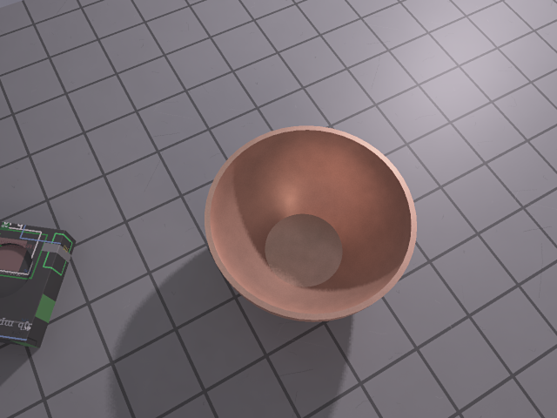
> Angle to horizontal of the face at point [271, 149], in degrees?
77
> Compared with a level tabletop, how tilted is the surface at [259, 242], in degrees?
46
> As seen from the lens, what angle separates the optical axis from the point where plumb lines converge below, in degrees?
25
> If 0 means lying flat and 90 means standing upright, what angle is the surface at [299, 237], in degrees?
0
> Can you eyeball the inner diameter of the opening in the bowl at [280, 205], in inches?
5.1
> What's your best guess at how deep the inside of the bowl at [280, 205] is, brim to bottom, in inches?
2.6
